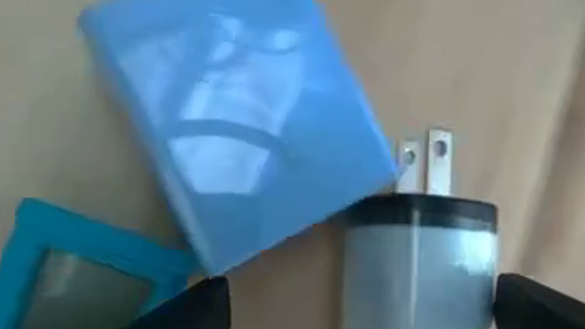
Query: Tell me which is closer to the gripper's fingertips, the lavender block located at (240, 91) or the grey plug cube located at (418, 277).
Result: grey plug cube
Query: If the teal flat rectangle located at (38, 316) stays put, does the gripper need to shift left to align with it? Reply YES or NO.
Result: YES.
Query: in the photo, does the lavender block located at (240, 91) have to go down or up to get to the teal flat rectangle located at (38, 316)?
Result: down
